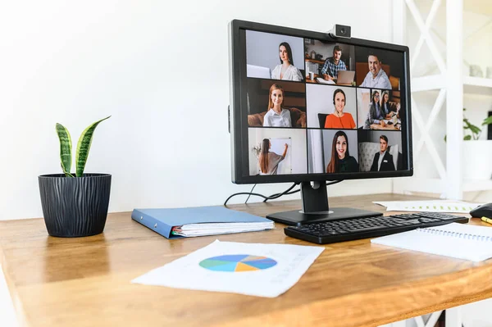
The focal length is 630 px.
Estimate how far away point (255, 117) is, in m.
1.447
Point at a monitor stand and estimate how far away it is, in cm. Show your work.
Position in the image: (317, 208)
Opposite edges: (266, 215), (381, 213)
Apparent span = √((381 − 266)² + (215 − 213)²) = 115 px
Actual span ≈ 28.3 cm
Distance = focal length × actual span ÷ apparent span = 630 × 28.3 ÷ 115 = 155.0 cm
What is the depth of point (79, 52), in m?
1.662
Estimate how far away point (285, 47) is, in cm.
149.2
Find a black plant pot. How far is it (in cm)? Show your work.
Position in the image: (75, 203)
Opposite edges: (43, 206), (108, 201)
Apparent span = √((108 − 43)² + (206 − 201)²) = 65 px
Actual span ≈ 14.0 cm
Distance = focal length × actual span ÷ apparent span = 630 × 14.0 ÷ 65 = 135.7 cm
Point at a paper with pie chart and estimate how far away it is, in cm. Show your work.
Position in the image: (237, 268)
Opposite edges: (132, 281), (314, 260)
Apparent span = √((314 − 132)² + (281 − 260)²) = 183 px
Actual span ≈ 31.2 cm
Distance = focal length × actual span ÷ apparent span = 630 × 31.2 ÷ 183 = 107.4 cm
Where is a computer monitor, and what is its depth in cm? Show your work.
Position in the image: (317, 114)
Opposite edges: (230, 63), (412, 168)
Apparent span = √((412 − 230)² + (168 − 63)²) = 210 px
Actual span ≈ 50.6 cm
Distance = focal length × actual span ÷ apparent span = 630 × 50.6 ÷ 210 = 151.8 cm
